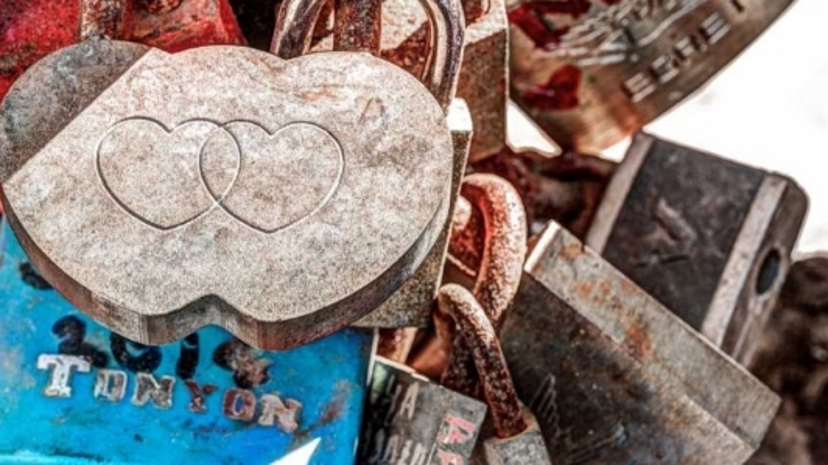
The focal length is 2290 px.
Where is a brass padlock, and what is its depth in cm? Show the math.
Location: (701, 237)
Edge pixels: (618, 167), (775, 300)
Span in pixels = sqrt((775 - 618)**2 + (300 - 167)**2) = 206 px
Physical span ~ 3.3 cm
Depth = focal length * physical span / span in pixels = 2290 * 3.3 / 206 = 36.7 cm
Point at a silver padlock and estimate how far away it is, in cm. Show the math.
Location: (242, 174)
Edge pixels: (17, 230), (447, 114)
Span in pixels = sqrt((447 - 17)**2 + (230 - 114)**2) = 445 px
Physical span ~ 5.3 cm
Depth = focal length * physical span / span in pixels = 2290 * 5.3 / 445 = 27.3 cm
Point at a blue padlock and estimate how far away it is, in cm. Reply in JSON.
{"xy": [156, 423], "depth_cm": 31.9}
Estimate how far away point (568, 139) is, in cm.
40.5
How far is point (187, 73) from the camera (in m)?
0.281
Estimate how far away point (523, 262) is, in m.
0.330
